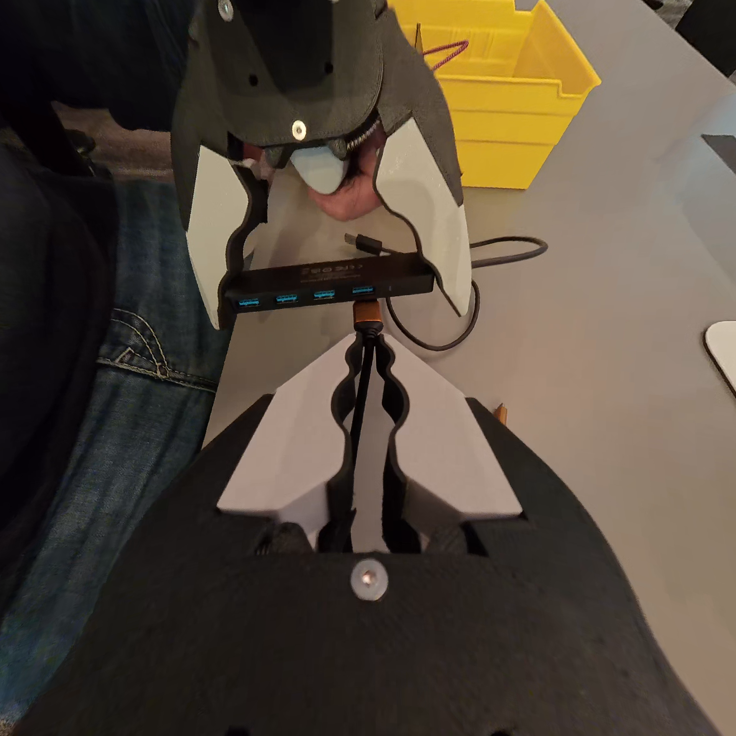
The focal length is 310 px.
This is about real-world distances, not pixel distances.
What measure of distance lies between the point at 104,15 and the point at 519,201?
37.4 centimetres

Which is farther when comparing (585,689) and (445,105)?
(445,105)

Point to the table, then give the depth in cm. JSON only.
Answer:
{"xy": [577, 438], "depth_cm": 22.6}

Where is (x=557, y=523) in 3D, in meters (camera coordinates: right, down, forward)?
(0.038, 0.031, 0.062)

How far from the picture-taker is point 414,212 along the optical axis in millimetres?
143

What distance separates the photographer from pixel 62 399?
207 mm

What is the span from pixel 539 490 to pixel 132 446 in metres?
0.280

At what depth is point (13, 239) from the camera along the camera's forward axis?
177mm

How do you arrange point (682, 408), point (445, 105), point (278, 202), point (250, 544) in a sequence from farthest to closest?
point (278, 202) → point (682, 408) → point (445, 105) → point (250, 544)

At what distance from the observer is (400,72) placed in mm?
120

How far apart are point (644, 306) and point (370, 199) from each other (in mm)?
279

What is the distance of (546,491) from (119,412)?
283 millimetres

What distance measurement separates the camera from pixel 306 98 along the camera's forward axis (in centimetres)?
12.4

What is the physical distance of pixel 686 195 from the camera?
370mm

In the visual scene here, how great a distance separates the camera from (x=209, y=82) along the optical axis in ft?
0.407

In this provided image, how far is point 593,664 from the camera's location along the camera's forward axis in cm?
4.1

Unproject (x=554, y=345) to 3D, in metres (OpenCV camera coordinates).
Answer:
(0.160, -0.020, 0.264)

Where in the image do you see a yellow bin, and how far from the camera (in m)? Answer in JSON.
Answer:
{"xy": [518, 99], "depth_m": 0.278}
